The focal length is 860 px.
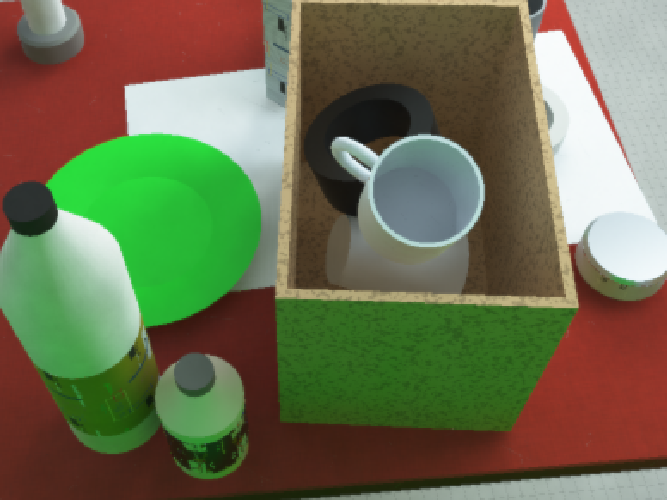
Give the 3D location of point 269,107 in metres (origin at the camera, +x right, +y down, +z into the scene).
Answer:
(-0.073, -0.161, 0.961)

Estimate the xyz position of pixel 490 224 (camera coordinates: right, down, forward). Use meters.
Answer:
(0.149, -0.025, 0.832)

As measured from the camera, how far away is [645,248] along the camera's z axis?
0.83m

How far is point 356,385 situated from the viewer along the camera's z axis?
2.267 feet

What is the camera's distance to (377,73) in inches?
31.71

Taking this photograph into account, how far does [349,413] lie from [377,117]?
26.0cm

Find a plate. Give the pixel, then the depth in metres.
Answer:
[167,217], 0.870 metres

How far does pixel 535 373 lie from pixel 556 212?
0.13m

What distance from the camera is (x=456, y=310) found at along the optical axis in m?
0.58

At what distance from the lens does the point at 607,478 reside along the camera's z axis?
144.3cm

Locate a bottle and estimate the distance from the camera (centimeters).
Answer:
[78,320], 54.5 centimeters

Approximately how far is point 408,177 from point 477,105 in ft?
0.65

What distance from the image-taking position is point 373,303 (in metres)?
0.58

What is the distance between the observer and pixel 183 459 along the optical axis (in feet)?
2.30

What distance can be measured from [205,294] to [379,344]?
0.785ft

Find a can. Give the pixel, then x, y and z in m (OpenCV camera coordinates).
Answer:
(624, 256), at (0.271, 0.006, 0.825)

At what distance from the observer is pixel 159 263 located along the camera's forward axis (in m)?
0.84
